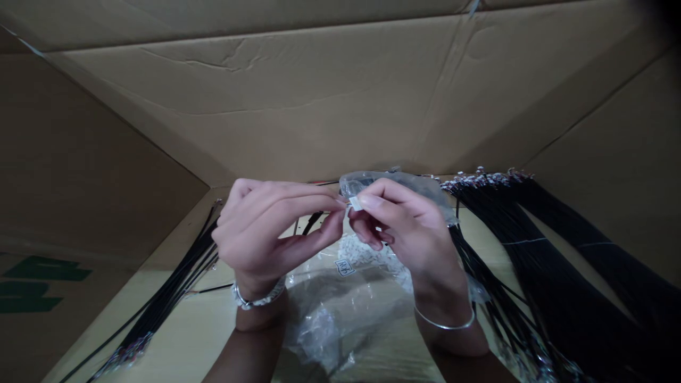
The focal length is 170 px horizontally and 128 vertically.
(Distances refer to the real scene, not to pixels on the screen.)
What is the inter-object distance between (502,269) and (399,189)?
0.431m

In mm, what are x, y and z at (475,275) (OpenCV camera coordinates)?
(272, 220, 331)

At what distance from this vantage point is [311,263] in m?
0.370

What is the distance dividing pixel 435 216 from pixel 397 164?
45.5cm

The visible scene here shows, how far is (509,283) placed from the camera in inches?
12.89

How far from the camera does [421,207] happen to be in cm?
12.1

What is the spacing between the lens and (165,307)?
33.2 cm

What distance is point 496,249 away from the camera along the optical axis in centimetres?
37.7

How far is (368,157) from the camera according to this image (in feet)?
1.704

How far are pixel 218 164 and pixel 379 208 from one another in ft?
1.995

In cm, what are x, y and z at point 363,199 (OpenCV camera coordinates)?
(1.8, 0.6, 11.9)

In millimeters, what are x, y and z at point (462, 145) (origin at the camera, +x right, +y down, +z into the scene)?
(353, -177, 476)

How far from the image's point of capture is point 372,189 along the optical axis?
125 millimetres

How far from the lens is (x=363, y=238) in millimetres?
130

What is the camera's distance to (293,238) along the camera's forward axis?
12.3cm

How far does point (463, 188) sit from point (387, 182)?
1.561 feet
